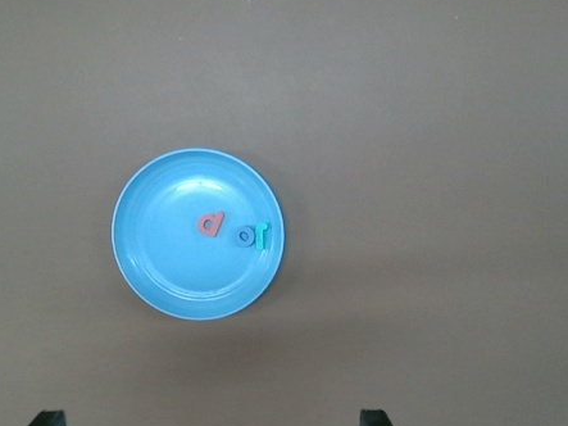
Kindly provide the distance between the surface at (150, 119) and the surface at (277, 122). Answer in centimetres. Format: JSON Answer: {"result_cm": 14.6}
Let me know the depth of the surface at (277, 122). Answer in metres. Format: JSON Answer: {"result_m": 0.574}
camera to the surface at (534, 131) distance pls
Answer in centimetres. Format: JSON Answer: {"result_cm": 59.1}
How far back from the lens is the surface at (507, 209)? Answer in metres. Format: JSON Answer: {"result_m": 0.598}
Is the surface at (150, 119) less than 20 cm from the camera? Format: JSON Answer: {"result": false}
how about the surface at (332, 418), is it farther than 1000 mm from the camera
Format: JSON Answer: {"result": false}
